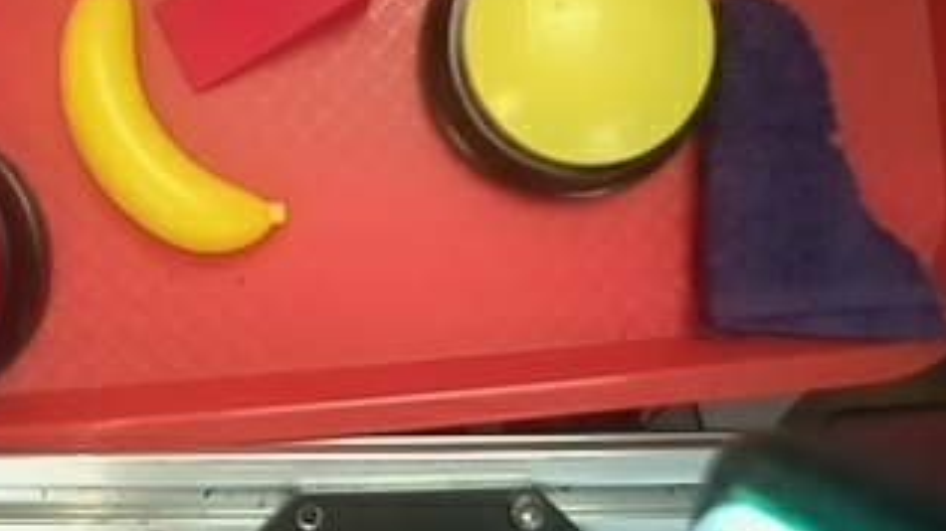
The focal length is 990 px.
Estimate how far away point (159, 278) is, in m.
0.307
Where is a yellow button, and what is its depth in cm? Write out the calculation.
Location: (583, 43)
Edge pixels: (452, 38), (714, 38)
Size in the image = 714 − 452 = 262 px
Actual size ≈ 7.6 cm
Distance from the camera = focal length × actual size / size in the image = 990 × 7.6 / 262 = 28.7 cm
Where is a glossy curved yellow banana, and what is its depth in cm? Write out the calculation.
Location: (147, 123)
Edge pixels: (67, 23), (231, 251)
Size in the image = √((231 − 67)² + (251 − 23)²) = 281 px
Actual size ≈ 8.3 cm
Distance from the camera = focal length × actual size / size in the image = 990 × 8.3 / 281 = 29.2 cm
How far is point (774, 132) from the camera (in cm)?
30.0
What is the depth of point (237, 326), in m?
0.307
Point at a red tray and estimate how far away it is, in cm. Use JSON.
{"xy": [326, 320], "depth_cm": 30.8}
